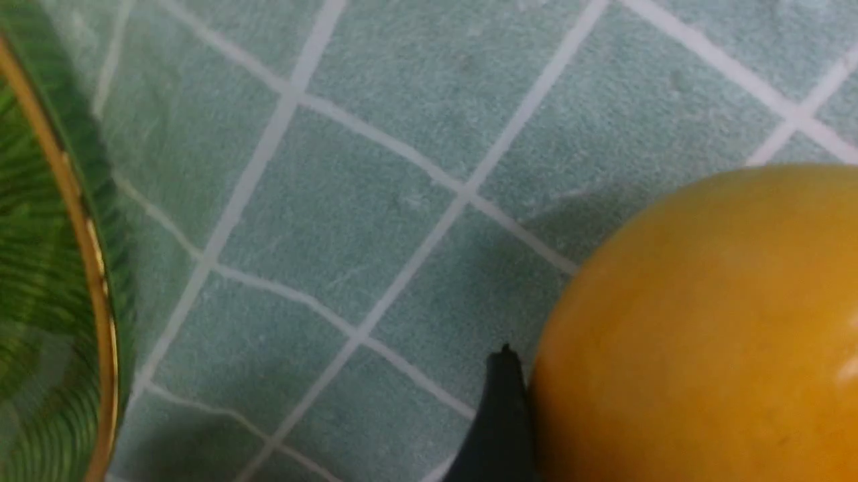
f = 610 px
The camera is 113 millimeters above the table.
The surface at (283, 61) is 0 millimeters above the table.
